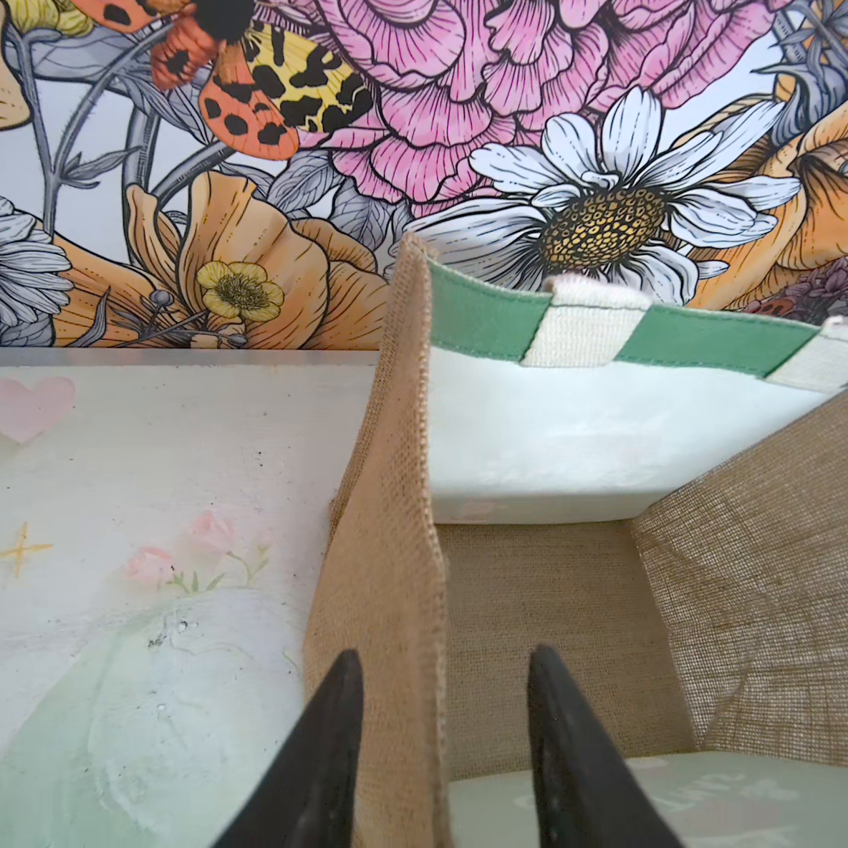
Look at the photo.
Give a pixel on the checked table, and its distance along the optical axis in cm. The camera can't see the checked table from here.
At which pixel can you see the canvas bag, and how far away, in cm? (820, 547), 25.8 centimeters
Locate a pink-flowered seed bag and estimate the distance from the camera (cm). The camera can't see the pink-flowered seed bag from here.
